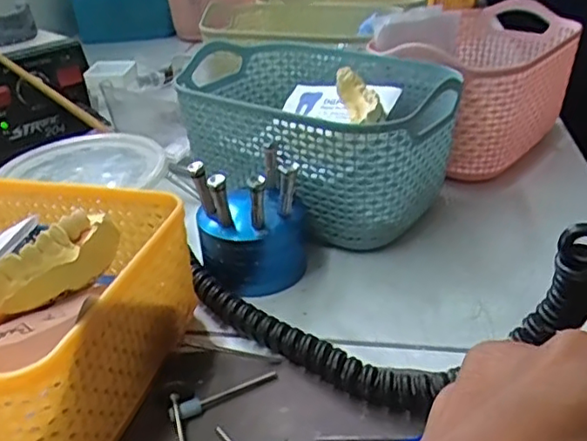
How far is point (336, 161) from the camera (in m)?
0.371
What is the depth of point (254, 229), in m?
0.309
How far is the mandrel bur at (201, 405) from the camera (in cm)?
26.5
